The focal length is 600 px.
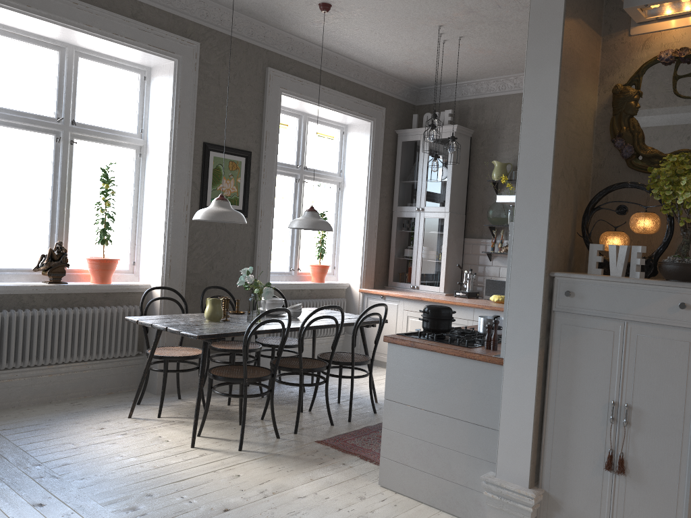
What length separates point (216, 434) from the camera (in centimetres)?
407

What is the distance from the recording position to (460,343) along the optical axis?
127 inches

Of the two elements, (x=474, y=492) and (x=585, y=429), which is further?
(x=474, y=492)

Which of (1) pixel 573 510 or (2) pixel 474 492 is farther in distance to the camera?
(2) pixel 474 492

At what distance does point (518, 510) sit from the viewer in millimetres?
2751

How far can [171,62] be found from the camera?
4.96 metres

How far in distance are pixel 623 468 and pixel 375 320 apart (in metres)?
2.79

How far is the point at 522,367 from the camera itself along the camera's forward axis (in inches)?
110

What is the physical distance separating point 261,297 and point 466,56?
10.9 feet

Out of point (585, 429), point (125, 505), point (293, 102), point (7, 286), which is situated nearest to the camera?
point (585, 429)

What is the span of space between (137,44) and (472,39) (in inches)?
113

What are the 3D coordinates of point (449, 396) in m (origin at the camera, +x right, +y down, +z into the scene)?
(0.40, 0.71, 3.10)

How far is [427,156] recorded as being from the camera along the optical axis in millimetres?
6863

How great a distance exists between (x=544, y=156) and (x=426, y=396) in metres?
1.38

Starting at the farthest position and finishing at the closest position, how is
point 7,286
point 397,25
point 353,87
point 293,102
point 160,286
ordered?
point 353,87, point 293,102, point 397,25, point 160,286, point 7,286

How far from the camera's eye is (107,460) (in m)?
3.49

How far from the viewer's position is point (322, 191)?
11.9 m

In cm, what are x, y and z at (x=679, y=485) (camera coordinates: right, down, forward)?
(123, 91, 239)

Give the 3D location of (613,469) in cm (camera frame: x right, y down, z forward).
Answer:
(103, 90, 255)

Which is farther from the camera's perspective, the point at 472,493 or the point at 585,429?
the point at 472,493

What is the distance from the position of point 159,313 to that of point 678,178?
401 cm

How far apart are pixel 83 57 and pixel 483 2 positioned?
319 centimetres

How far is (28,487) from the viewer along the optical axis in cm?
306
